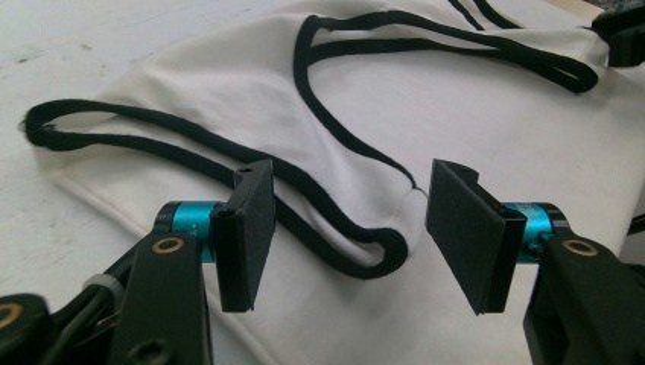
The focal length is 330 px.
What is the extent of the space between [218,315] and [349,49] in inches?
7.61

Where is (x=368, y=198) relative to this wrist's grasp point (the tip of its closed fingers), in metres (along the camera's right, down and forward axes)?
(0.012, 0.001, 0.043)

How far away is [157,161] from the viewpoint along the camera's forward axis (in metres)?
0.155

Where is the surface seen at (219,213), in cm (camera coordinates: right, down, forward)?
(-2.3, 0.7, 7.6)

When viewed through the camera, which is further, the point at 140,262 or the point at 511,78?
the point at 511,78

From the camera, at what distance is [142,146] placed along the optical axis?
15.6cm

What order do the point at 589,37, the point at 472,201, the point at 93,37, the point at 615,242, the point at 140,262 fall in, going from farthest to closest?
1. the point at 589,37
2. the point at 93,37
3. the point at 615,242
4. the point at 472,201
5. the point at 140,262

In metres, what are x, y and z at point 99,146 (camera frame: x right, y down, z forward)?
(-0.106, -0.017, 0.157)

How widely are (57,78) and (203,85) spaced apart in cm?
8.1

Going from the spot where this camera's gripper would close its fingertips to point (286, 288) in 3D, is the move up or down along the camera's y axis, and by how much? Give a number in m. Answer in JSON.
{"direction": "down", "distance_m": 0.035}

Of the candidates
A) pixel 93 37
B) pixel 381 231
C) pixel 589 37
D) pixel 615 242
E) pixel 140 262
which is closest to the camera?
pixel 140 262

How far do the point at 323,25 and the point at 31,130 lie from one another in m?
0.178

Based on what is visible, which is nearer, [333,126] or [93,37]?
[333,126]

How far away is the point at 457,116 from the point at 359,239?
0.120 meters

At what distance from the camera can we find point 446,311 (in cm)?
13.0

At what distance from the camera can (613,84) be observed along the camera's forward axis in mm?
263

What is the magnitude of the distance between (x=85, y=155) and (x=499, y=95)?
253 mm

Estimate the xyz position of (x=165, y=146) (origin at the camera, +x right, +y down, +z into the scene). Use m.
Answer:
(-0.075, -0.017, 0.158)

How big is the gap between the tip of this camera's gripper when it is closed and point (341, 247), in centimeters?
3.4

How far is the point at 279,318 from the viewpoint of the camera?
0.120 meters

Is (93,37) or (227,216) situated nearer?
(227,216)

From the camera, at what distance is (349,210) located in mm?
148

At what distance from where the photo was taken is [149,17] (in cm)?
23.0

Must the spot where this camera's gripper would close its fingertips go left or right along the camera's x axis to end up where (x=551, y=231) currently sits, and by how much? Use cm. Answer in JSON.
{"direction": "right", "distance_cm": 4.4}

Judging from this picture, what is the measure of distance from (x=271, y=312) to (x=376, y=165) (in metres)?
0.087

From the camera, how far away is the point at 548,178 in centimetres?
18.5

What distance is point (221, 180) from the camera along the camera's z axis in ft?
0.485
